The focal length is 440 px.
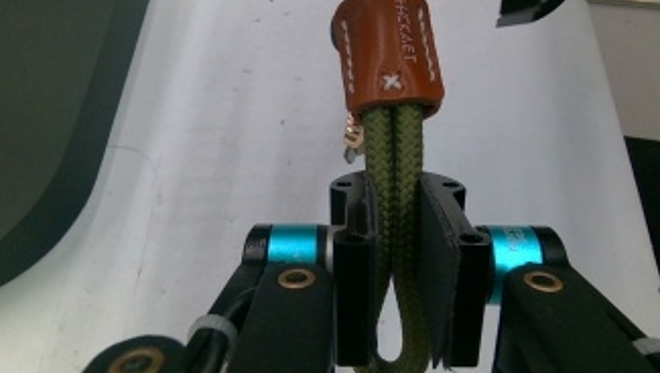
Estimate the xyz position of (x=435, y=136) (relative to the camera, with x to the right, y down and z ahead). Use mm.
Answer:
(61, -28, 250)

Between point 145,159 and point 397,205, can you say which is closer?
point 397,205

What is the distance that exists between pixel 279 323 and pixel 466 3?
291mm

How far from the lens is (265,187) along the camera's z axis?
242 mm

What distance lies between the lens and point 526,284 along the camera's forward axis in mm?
65

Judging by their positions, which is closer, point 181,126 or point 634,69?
point 181,126

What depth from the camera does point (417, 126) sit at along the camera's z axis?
90 mm

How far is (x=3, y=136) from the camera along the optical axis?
0.262m

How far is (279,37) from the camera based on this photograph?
285mm

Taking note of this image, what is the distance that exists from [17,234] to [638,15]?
1.232m

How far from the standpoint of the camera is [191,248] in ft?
0.752

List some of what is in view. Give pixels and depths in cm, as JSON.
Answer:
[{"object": "brown leather sleeve", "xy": [388, 41], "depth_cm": 9.0}]

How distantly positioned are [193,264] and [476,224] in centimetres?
14.6

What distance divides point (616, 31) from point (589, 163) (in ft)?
3.122

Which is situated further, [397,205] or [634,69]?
[634,69]

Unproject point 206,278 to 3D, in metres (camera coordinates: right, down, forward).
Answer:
(-0.061, 0.046, 0.222)

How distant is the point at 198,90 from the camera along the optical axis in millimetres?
270

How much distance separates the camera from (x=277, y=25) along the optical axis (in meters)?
0.290
